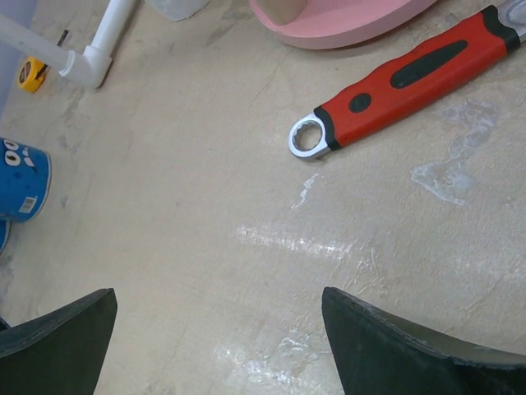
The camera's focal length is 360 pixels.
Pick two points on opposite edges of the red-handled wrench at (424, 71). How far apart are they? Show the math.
Real span ≈ 3.3 cm
Endpoints: (413, 50), (439, 98)
Span in pixels = sqrt((439 - 413)^2 + (98 - 50)^2) = 55 px
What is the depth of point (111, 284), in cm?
36.2
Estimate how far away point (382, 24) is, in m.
0.217
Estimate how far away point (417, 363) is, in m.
0.075
